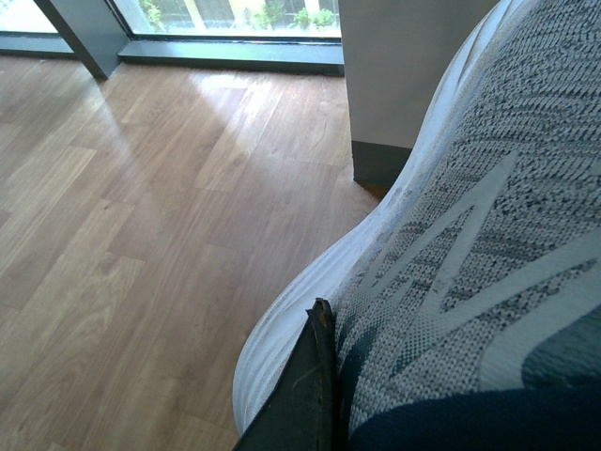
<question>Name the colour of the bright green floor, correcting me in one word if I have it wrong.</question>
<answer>Brown</answer>
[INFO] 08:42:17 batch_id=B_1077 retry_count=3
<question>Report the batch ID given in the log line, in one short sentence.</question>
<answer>The batch ID is B_1077.</answer>
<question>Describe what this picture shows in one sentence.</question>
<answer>A close-up of what looks like a grey knit shoe with a white sole fills the right side, above a brown wood-plank floor with a window at the top.</answer>
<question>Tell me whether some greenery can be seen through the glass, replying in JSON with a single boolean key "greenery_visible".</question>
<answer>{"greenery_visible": true}</answer>
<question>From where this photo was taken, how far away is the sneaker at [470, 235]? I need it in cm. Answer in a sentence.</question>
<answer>The estimated depth of the sneaker at [470, 235] from the camera is 8.0 cm.</answer>
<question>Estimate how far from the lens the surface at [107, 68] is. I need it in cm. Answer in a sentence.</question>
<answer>From where the picture was taken, the surface at [107, 68] is about 116.4 cm away.</answer>
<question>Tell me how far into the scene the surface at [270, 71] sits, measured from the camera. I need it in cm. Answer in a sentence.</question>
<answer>The scene depth at the surface at [270, 71] is 108.8 cm.</answer>
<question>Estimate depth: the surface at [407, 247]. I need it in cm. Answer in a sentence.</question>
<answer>The estimated depth of the surface at [407, 247] from the camera is 8.4 cm.</answer>
